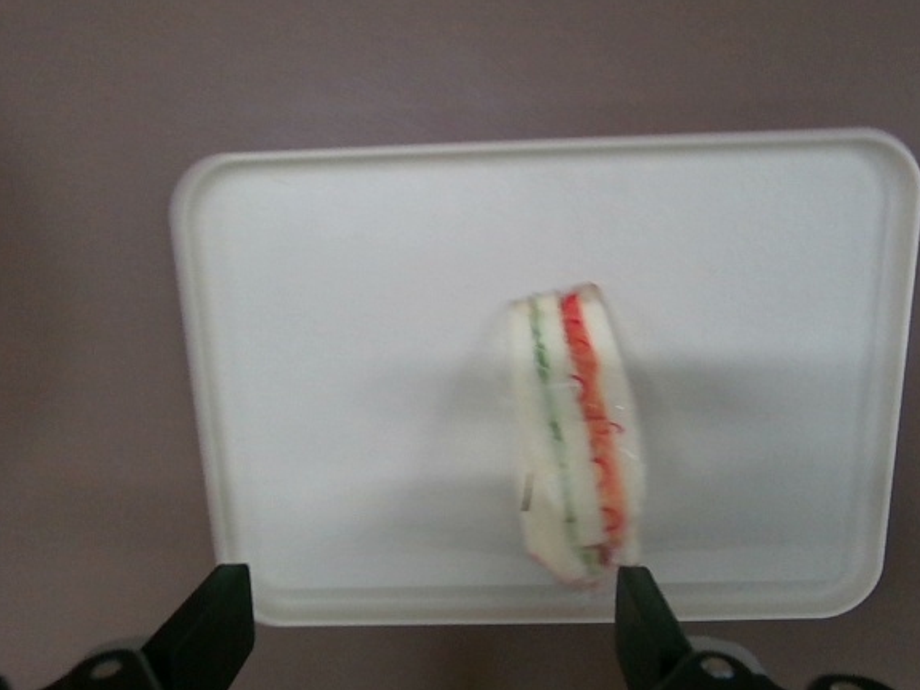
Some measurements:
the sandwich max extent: 5.9 inches
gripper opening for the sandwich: 2.4 inches
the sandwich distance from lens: 11.8 inches
